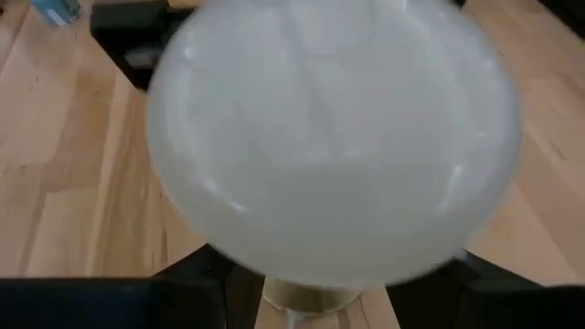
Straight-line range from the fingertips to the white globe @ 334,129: 0.055 m.
